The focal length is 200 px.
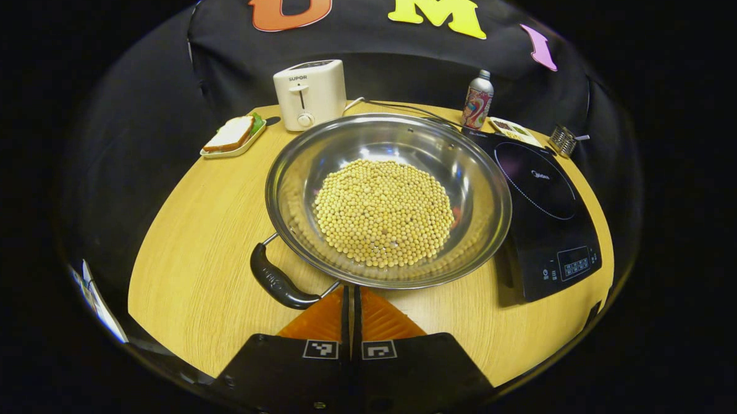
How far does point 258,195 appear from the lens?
0.260 metres

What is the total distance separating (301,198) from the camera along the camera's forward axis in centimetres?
21.8

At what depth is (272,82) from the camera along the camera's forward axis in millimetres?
474

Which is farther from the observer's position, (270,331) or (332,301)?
(270,331)

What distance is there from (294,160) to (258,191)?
100 millimetres

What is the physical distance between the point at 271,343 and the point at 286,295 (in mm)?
74

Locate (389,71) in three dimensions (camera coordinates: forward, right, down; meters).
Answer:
(0.478, 0.074, -0.482)

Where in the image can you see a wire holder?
[563, 140]

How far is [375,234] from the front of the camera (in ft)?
0.699

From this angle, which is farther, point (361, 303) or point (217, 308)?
point (217, 308)

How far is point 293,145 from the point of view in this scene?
0.706 feet

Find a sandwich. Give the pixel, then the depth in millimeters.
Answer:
(233, 135), 316 millimeters

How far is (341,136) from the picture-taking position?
0.842 ft

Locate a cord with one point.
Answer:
(412, 109)

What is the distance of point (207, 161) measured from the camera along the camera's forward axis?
0.316 metres

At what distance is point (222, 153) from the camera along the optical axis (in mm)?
307

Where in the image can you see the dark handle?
(275, 280)

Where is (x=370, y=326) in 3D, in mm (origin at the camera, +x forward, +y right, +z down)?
(90, 2, 74)

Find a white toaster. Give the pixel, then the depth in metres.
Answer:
(309, 94), 0.294 metres

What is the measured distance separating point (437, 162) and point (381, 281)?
209mm

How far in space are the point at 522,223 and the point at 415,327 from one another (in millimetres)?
194

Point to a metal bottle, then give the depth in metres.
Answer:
(477, 99), 0.337 metres

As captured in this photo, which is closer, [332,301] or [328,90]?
[332,301]
